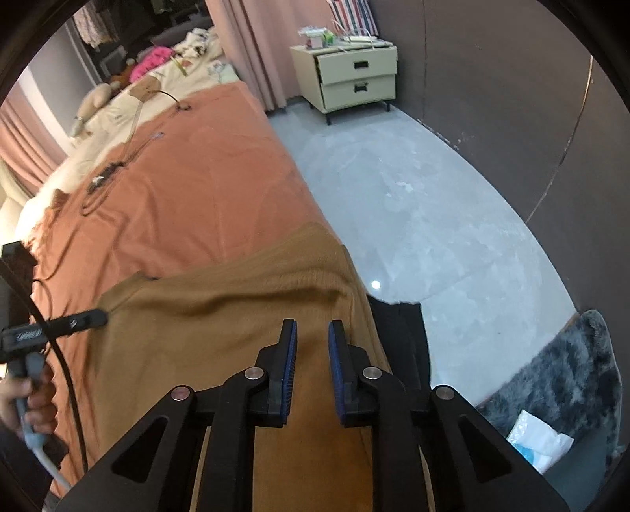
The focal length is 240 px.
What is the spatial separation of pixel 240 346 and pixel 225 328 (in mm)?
20

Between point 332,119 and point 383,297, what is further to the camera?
point 332,119

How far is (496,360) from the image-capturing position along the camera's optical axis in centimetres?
52.2

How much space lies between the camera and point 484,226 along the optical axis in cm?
75.8

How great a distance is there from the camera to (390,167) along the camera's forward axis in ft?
3.30

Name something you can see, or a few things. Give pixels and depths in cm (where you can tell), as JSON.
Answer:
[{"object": "nightstand", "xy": [351, 79]}, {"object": "grey floor", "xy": [414, 205], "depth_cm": 87.1}]

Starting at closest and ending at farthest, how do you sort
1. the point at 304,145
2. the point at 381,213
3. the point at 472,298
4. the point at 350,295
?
the point at 350,295, the point at 472,298, the point at 381,213, the point at 304,145

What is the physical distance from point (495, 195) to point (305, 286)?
1073mm

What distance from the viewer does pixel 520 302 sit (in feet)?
1.91

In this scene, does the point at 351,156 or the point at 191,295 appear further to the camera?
the point at 351,156

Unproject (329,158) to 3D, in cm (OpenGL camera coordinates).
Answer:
(9.4, 48.2, -110.3)

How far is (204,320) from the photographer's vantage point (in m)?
0.18

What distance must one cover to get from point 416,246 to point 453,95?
75.8 centimetres

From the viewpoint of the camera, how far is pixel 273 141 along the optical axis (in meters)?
0.39

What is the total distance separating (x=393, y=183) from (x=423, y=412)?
1.01 meters

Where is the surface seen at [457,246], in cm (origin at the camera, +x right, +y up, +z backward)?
(50.6, 4.9, -74.5)

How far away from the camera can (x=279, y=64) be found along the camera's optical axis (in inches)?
47.04

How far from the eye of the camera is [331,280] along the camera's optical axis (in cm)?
17.1
